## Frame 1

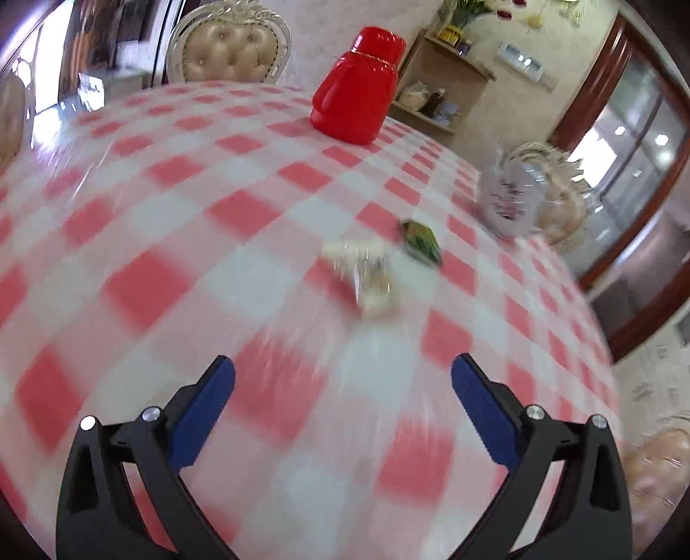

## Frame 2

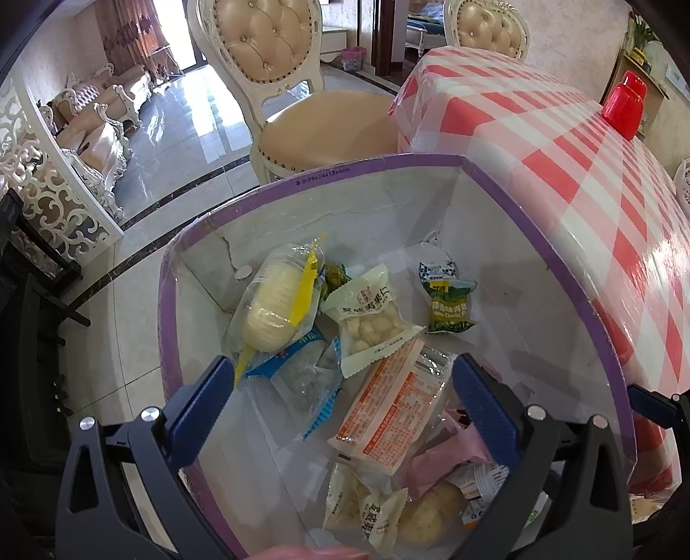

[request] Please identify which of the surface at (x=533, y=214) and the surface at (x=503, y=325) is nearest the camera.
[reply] It looks like the surface at (x=533, y=214) is nearer.
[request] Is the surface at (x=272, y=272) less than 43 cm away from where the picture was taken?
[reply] yes
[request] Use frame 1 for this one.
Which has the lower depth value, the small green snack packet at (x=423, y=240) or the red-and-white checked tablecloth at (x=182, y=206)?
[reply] The red-and-white checked tablecloth.
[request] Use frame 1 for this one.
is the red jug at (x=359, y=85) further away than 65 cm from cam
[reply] no
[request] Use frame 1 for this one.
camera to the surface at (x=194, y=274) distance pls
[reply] Somewhere near 17.1 cm.
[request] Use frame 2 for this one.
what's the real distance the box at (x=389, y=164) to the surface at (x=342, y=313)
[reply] I'd say 12.3 cm.
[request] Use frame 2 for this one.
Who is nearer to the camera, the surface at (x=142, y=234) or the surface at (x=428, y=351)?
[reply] The surface at (x=428, y=351) is closest.
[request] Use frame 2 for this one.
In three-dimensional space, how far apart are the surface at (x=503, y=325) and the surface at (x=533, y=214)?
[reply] Roughly 11.6 cm in a straight line.
